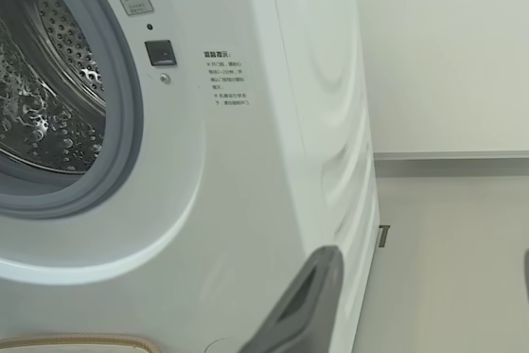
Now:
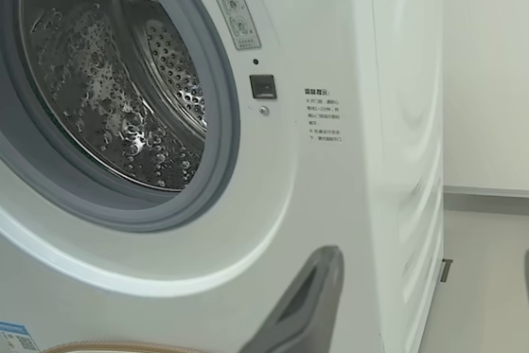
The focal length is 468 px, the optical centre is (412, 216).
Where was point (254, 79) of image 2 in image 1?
[149, 45]
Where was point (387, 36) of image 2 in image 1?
out of view
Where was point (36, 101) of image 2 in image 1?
out of view
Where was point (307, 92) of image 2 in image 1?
[206, 55]
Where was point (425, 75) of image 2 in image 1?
[340, 38]
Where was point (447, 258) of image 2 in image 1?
[384, 224]
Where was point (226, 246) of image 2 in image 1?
[144, 225]
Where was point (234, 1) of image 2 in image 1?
out of view
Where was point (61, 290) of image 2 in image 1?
out of view
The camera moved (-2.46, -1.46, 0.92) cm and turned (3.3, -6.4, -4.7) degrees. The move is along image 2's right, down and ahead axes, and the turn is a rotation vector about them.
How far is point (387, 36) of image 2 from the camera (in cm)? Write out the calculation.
In image 1: out of view, so can't triangulate
Depth by eye ≈ 43.2 cm
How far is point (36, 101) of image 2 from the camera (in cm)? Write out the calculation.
In image 1: out of view, so can't triangulate
Depth by eye ≈ 52.6 cm
